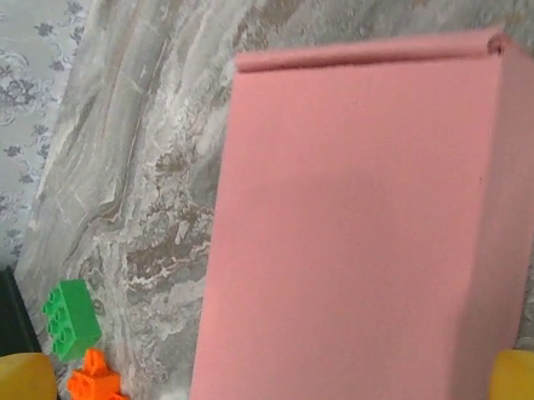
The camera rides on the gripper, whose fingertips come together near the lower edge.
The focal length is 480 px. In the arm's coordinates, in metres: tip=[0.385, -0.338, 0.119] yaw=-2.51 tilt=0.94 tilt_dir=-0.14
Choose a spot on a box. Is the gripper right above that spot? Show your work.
Box: at (382, 177)
Spot straight below the gripper: (401, 352)
Gap right in the image ≈ -0.003 m
Gap up in the image ≈ 0.049 m
Image right, in the arm's axes = (cos(yaw), sin(yaw)) = (cos(-2.51), sin(-2.51)) = (-0.807, -0.590)
Image up, in the arm's axes = (-sin(yaw), cos(yaw)) = (0.590, -0.807)
Move = gap right * image right + gap up * image up = -0.003 * (-0.807, -0.590) + 0.049 * (0.590, -0.807) = (0.031, -0.038) m
Target = tip + move = (0.385, -0.338) + (0.031, -0.038) = (0.416, -0.376) m
Distance to move = sqrt(0.031^2 + (-0.038)^2) = 0.049 m
Lined up (within 0.02 m)? 0.049 >= 0.02, so no
